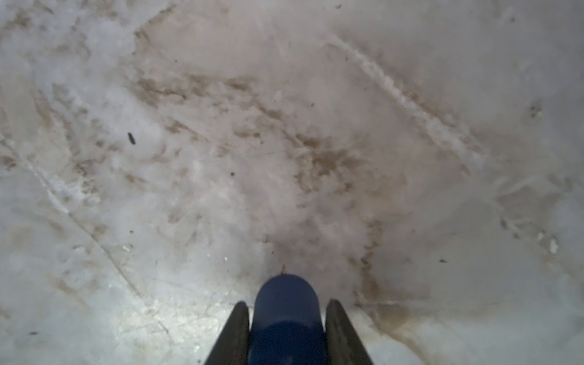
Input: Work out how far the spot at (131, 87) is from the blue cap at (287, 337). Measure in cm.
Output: About 9.5 cm, straight-line.
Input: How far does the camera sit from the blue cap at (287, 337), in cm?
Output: Depth: 8.6 cm.
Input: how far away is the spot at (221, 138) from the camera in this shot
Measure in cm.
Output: I'd estimate 10.3 cm.
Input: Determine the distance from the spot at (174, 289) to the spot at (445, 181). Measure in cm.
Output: Somewhere around 10.9 cm.
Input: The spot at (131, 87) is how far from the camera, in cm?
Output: I'd estimate 10.1 cm.
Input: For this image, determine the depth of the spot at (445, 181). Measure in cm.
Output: Somewhere near 10.4 cm.
